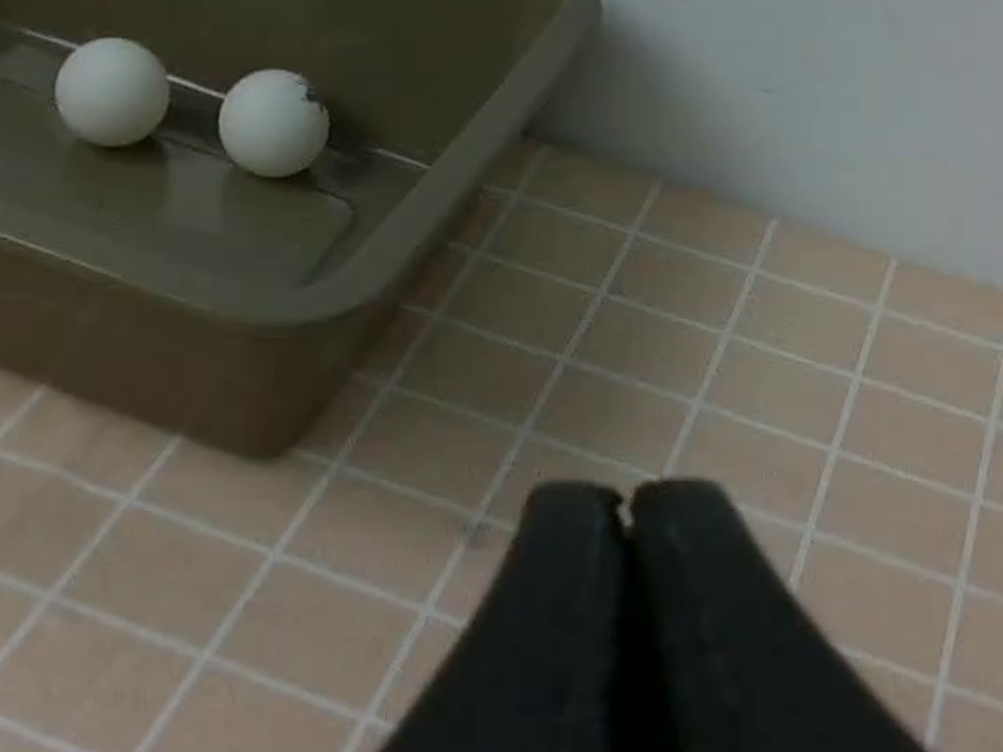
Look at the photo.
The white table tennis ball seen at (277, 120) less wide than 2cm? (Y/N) N
